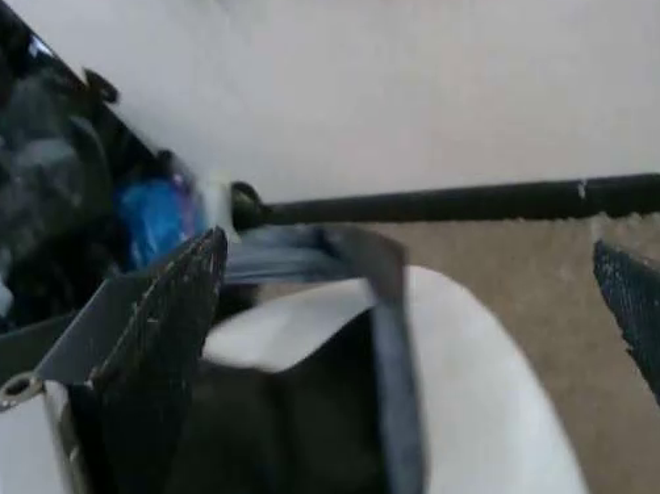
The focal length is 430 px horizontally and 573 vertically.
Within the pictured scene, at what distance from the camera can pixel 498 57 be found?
1.397ft

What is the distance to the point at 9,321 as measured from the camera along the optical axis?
0.715 meters

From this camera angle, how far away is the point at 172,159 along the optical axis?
881 mm

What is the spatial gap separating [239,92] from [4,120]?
47.2cm

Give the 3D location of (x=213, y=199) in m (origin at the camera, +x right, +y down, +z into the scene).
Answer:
(-0.229, -0.072, 0.854)

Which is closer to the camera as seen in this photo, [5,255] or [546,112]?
[546,112]

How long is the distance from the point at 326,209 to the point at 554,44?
0.469 metres

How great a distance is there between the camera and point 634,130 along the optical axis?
0.422 m

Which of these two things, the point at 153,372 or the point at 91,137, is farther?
the point at 91,137

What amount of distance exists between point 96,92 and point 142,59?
19.3cm

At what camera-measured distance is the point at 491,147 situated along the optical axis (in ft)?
1.707

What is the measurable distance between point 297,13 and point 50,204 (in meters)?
0.512

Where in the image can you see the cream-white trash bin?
(489,430)

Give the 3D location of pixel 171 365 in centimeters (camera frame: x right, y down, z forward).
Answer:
(-3.4, 1.9, 9.3)

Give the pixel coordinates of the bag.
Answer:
[377,298]

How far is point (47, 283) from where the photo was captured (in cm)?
72.0

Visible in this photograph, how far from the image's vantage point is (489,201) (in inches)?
23.15

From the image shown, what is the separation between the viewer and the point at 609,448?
0.417 m

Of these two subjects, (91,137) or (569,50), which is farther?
(91,137)
